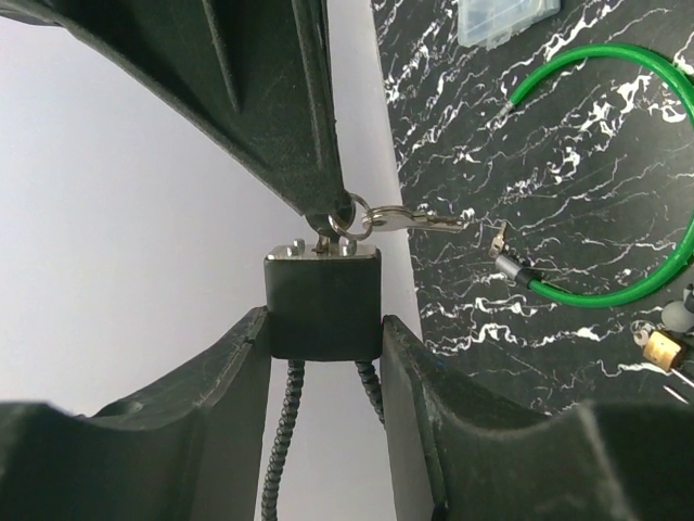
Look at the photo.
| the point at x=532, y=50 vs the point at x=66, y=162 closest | the point at x=532, y=50 |
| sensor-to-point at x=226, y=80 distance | 11.7 centimetres |
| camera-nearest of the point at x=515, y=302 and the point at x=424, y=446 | the point at x=424, y=446 |
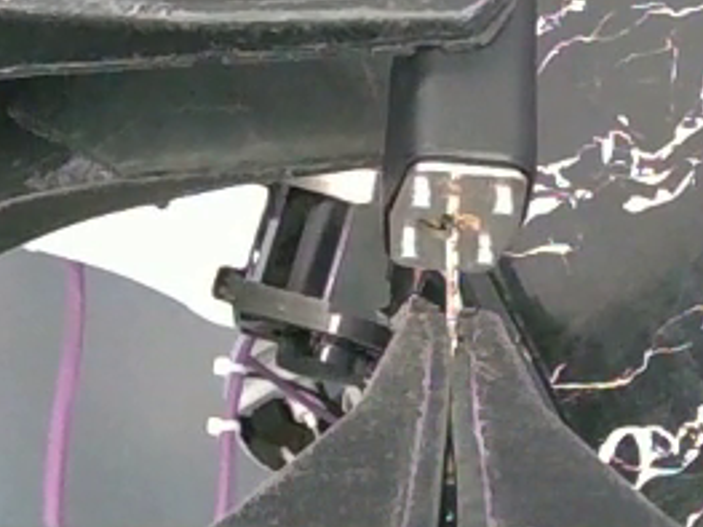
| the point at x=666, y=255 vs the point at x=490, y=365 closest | the point at x=490, y=365 |
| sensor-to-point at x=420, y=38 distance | 14.3 centimetres |
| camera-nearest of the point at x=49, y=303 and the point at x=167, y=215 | the point at x=167, y=215 |
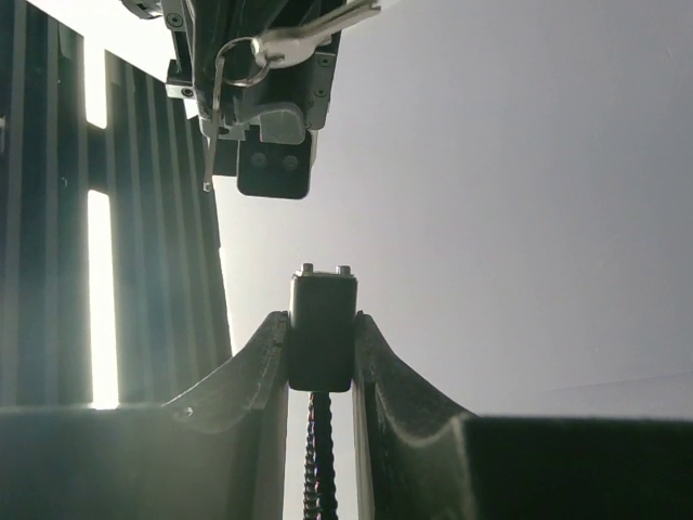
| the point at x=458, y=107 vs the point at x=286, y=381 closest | the point at x=286, y=381 |
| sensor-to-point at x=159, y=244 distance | 251.5 centimetres |
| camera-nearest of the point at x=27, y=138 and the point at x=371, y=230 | the point at x=371, y=230 |
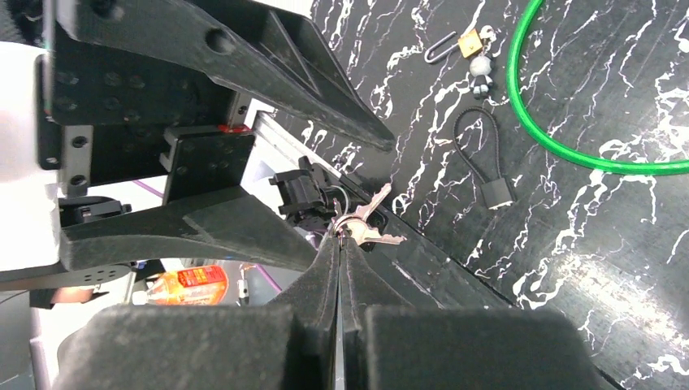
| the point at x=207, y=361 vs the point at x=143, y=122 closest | the point at x=207, y=361 |
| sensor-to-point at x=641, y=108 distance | 34.9 centimetres |
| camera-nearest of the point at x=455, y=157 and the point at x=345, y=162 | the point at x=455, y=157 |
